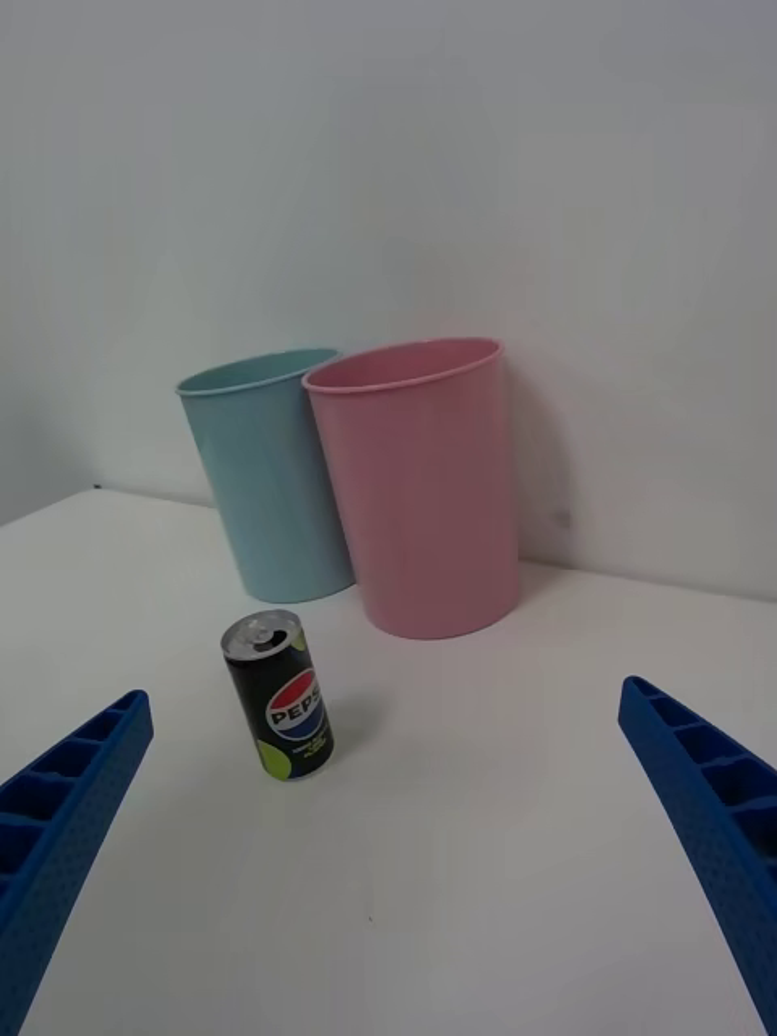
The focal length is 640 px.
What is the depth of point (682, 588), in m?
0.54
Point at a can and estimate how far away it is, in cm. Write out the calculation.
Location: (271, 667)
Endpoints: (254, 613), (302, 776)
Size in the image = sqrt((302 - 254)^2 + (776 - 613)^2) = 170 px
Physical size: about 11.3 cm
Depth = focal length * physical size / size in the image = 640 * 11.3 / 170 = 42.5 cm
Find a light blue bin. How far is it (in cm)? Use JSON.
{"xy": [258, 441], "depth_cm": 55.8}
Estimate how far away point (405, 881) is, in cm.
34.2
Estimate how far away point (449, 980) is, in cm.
29.3
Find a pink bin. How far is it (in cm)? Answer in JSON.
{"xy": [420, 462], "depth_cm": 46.7}
